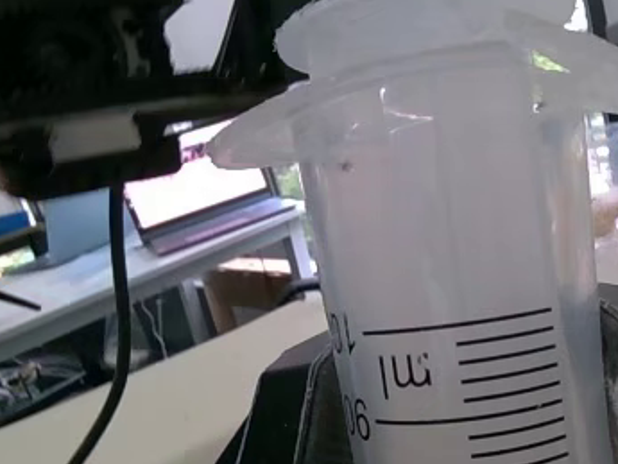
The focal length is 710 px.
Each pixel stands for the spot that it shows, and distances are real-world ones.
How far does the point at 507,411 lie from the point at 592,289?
0.018 m

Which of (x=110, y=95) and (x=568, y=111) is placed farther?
(x=110, y=95)

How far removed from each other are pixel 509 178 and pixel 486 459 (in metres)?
0.030

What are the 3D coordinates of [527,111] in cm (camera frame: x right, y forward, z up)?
(2.3, 7.4, 1.3)

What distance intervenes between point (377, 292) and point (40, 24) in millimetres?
99

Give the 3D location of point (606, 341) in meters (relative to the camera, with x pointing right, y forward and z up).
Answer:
(0.035, 0.079, -0.013)

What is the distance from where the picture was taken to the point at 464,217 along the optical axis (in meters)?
0.072

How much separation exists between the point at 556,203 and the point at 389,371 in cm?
2.6

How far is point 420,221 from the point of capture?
73 mm

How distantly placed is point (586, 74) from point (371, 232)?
3.0cm

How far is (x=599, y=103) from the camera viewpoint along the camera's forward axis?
0.262 feet

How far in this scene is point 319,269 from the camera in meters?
0.084

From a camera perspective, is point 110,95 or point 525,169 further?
point 110,95

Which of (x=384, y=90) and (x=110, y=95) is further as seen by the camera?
(x=110, y=95)

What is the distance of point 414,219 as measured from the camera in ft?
0.241

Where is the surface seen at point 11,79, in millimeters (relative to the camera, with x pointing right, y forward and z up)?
(-54, 141, 27)

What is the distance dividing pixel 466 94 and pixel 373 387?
0.033 metres

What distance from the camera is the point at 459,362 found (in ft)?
0.234

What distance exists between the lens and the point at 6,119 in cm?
14.0

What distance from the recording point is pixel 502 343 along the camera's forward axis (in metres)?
0.071

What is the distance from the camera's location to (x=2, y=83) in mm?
140
